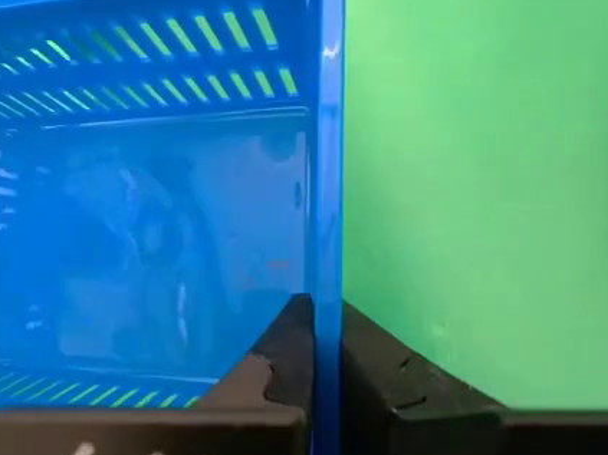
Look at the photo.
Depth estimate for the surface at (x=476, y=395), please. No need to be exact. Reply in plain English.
From the lens, the surface at (x=476, y=395) is about 0.06 m away.
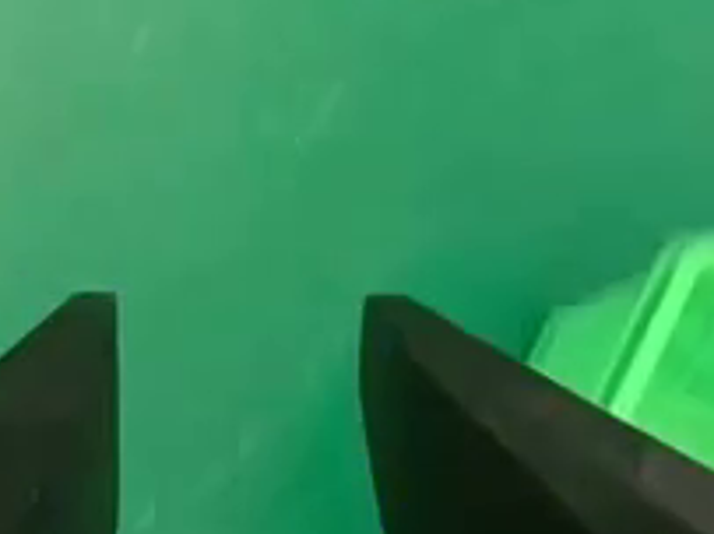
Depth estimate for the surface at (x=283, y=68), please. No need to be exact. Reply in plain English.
From the lens, the surface at (x=283, y=68) is about 0.26 m away.
